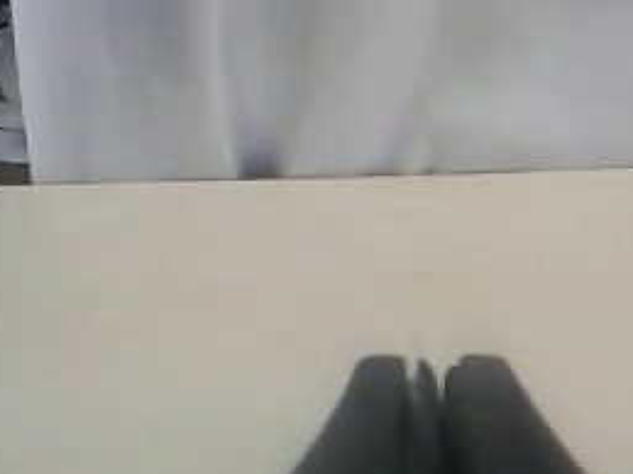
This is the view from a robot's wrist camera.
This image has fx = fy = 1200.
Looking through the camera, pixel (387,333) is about 54.2 centimeters away.
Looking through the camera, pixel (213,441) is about 48.2 centimeters away.
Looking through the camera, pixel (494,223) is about 63.2 centimeters away.
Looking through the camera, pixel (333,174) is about 69.1 centimeters away.
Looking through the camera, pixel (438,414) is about 10.3 centimeters away.
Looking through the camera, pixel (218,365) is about 52.9 centimeters away.
